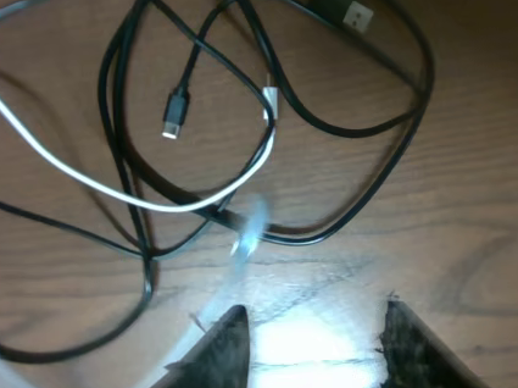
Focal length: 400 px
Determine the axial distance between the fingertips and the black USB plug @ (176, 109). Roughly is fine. 15 centimetres
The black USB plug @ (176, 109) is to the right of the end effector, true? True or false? False
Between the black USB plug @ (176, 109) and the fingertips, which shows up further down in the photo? The fingertips
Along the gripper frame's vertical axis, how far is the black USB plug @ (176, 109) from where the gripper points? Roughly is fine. Up: 3 centimetres
